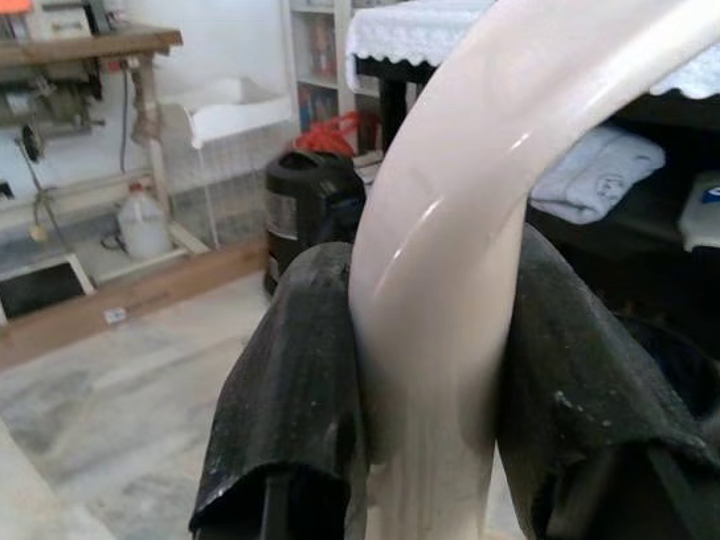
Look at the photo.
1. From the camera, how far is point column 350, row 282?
7.2 cm
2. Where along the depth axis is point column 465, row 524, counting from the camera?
8.7 cm
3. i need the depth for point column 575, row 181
97.9 cm
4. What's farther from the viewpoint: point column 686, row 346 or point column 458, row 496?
point column 686, row 346
